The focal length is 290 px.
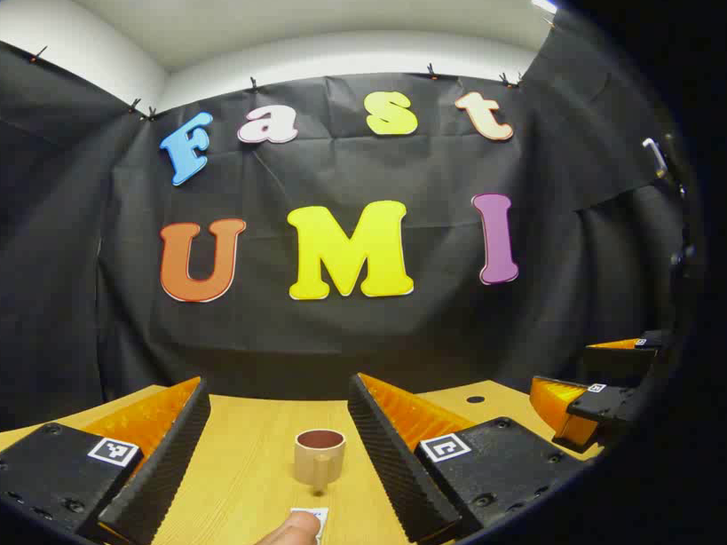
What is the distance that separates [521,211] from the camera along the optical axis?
2.606 feet

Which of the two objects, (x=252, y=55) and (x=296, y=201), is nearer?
(x=296, y=201)

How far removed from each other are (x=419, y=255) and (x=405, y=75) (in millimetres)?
848

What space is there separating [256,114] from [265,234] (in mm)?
562

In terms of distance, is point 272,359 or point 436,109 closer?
point 272,359

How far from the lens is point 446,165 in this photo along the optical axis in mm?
815

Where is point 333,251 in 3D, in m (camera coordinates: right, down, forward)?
(-0.079, -0.063, 0.747)

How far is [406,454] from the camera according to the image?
72 millimetres

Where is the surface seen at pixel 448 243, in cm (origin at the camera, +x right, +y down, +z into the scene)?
(24.1, -8.7, 76.6)

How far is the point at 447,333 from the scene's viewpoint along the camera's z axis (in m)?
0.74

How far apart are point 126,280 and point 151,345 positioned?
24.4cm

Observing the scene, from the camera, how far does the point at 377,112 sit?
85.5 cm

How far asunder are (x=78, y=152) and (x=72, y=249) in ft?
1.36

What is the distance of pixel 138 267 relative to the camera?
2.180 feet

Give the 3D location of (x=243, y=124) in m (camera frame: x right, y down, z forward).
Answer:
(-0.396, -0.618, 0.834)

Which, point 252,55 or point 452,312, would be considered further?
point 252,55

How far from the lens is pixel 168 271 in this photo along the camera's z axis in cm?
69.9

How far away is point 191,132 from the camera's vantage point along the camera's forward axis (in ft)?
2.70

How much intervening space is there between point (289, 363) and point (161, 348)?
39.6 centimetres

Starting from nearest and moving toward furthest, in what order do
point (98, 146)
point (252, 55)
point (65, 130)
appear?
point (65, 130) → point (98, 146) → point (252, 55)

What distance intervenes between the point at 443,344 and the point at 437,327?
62 millimetres

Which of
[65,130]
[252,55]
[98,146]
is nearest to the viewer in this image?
[65,130]

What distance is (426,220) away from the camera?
775 millimetres
